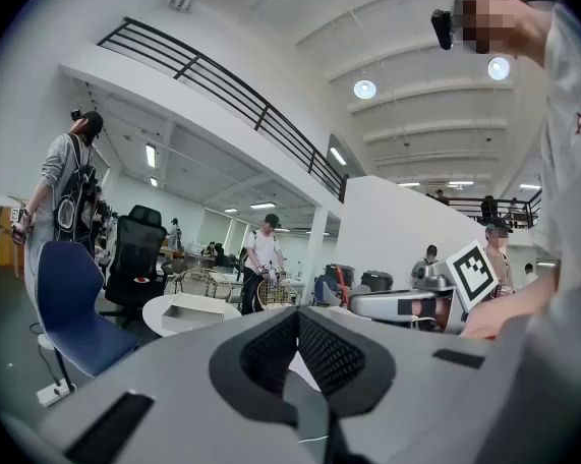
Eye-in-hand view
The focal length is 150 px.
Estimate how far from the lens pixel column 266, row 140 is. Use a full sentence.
Pixel column 266, row 140 appears at a camera distance of 95.5 in.
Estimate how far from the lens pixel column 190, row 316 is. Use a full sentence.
Pixel column 190, row 316 appears at a camera distance of 23.3 in.
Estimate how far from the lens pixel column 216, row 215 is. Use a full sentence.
Pixel column 216, row 215 appears at a camera distance of 262.2 in.
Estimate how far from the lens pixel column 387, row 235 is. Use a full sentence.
Pixel column 387, row 235 appears at a camera distance of 137.0 in.
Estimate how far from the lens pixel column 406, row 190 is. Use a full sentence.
Pixel column 406, row 190 appears at a camera distance of 134.1 in.
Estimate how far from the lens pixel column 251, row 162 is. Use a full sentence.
Pixel column 251, row 162 appears at a camera distance of 95.5 in.
